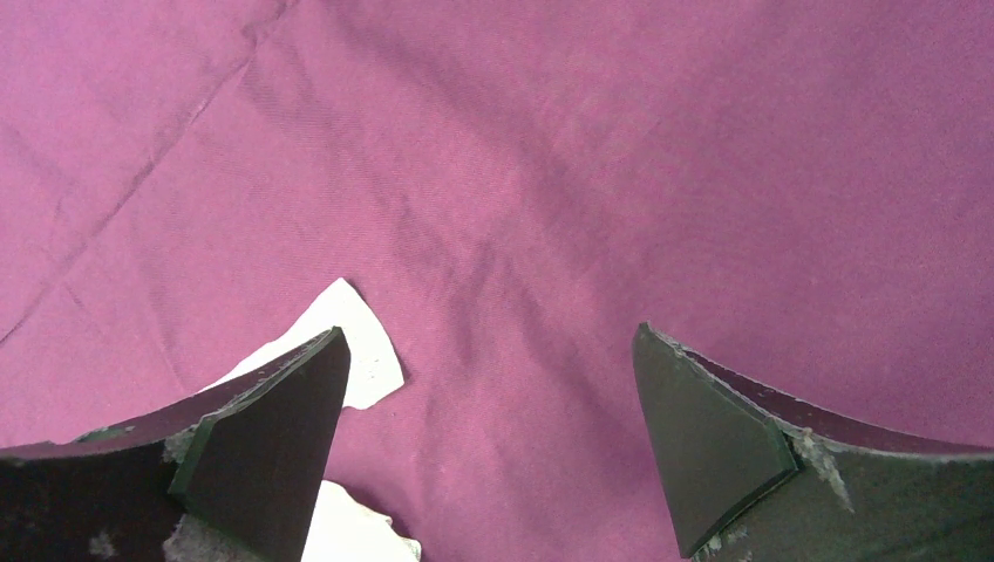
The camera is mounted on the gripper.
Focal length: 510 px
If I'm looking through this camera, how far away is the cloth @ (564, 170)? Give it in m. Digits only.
0.218
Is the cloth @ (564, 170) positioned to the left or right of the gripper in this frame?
right
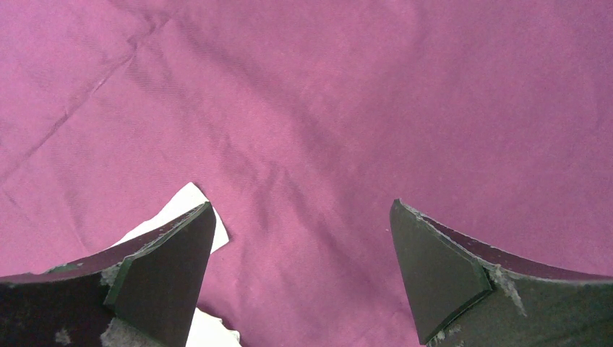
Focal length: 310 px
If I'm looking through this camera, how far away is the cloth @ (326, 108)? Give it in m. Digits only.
0.254
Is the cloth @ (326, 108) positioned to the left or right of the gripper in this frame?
right
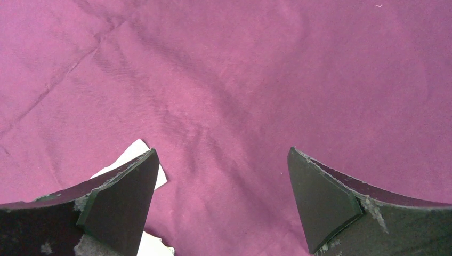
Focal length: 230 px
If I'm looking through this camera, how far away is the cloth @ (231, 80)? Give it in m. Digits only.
0.263
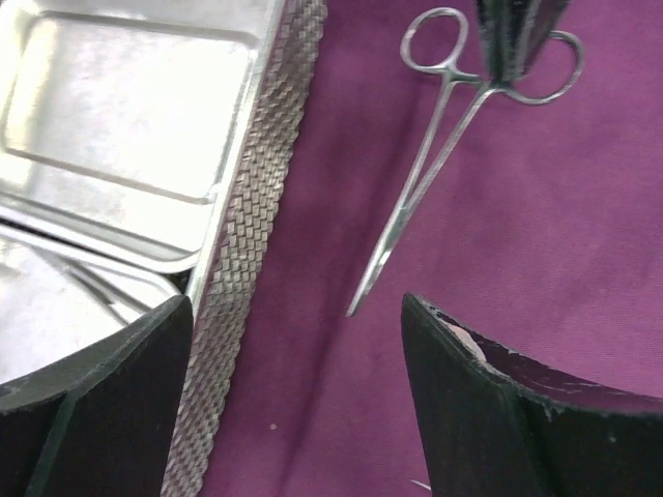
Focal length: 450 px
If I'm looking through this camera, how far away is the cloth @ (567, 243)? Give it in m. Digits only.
0.185
